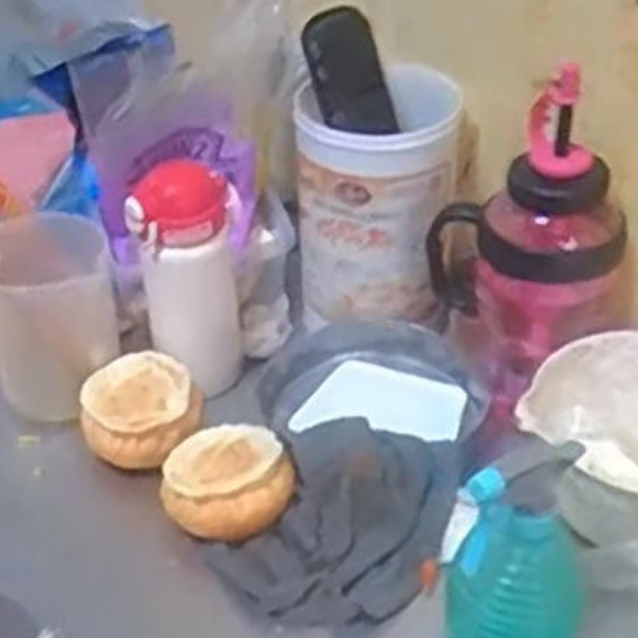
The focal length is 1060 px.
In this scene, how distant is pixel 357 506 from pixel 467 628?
0.413ft

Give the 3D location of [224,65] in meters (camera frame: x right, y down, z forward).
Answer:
(-0.083, -0.220, 0.937)

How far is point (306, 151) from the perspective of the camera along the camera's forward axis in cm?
83.0

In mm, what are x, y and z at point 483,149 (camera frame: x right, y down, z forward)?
(128, -133, 870)

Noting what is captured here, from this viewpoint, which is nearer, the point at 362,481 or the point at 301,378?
the point at 362,481

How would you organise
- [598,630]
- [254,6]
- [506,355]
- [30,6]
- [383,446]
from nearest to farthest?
[598,630] < [383,446] < [506,355] < [254,6] < [30,6]

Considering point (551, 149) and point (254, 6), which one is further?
point (254, 6)

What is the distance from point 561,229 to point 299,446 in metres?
0.24

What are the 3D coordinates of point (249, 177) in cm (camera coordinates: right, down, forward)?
(-6.3, -12.6, 95.4)

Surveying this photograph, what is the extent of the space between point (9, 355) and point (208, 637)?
0.905ft

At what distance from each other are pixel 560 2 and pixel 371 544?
391 mm

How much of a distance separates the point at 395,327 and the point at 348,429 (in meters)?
0.14

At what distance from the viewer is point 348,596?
70.5 cm

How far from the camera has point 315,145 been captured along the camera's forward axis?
2.715 feet

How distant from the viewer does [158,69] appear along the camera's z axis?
895 millimetres

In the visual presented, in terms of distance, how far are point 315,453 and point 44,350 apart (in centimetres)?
23.1

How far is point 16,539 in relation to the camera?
76.7cm

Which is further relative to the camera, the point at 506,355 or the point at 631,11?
the point at 506,355

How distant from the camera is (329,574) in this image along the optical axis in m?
0.72

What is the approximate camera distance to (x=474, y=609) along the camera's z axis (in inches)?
25.28

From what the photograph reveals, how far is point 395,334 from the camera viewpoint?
35.33 inches

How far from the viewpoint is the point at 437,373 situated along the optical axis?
2.909ft

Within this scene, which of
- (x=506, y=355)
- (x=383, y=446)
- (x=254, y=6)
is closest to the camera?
(x=383, y=446)
